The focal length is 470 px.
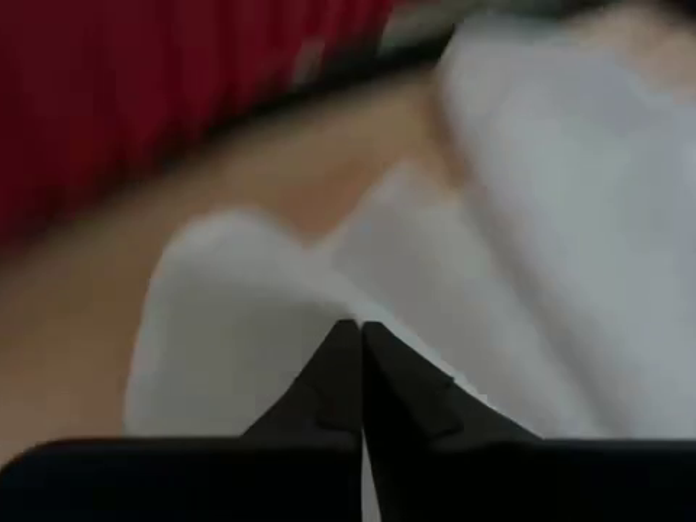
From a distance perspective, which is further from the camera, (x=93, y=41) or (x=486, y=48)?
(x=486, y=48)

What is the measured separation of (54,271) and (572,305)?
25.2cm

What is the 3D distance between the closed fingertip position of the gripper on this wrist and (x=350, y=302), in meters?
0.11

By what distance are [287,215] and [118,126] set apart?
9.7 cm

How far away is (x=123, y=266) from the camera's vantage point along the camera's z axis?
0.22 meters

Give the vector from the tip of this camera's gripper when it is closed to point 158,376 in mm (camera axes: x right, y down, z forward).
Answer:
(-81, 26, 74)

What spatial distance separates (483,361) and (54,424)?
0.18 m

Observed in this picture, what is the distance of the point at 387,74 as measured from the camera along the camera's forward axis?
1.125 feet

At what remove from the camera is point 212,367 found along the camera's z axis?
19.1 centimetres

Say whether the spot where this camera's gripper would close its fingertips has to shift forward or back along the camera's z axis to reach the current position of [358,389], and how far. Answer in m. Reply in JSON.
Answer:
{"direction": "back", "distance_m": 0.037}

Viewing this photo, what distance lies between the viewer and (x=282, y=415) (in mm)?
64

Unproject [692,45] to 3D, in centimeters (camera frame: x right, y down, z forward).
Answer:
(31.4, -19.7, 44.0)

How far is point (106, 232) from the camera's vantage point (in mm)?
232

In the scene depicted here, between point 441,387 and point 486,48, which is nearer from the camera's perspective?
point 441,387

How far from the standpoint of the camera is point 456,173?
291 millimetres

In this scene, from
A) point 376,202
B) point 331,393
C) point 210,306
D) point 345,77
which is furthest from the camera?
point 345,77

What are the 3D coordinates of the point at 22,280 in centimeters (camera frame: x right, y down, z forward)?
(-15.1, 0.9, 20.9)

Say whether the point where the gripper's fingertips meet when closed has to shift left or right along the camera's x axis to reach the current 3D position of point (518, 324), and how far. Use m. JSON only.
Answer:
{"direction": "right", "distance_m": 0.078}

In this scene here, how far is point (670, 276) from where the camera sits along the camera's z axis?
0.26 m

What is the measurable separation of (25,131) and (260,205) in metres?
0.12

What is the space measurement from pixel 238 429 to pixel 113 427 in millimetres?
48

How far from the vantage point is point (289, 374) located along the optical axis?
202 mm

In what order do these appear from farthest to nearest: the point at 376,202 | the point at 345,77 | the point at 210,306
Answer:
the point at 345,77, the point at 376,202, the point at 210,306

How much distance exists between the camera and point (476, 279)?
0.799ft

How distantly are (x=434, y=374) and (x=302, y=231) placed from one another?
0.584 feet

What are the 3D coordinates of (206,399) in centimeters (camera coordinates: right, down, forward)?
(-5.7, 5.6, 18.7)
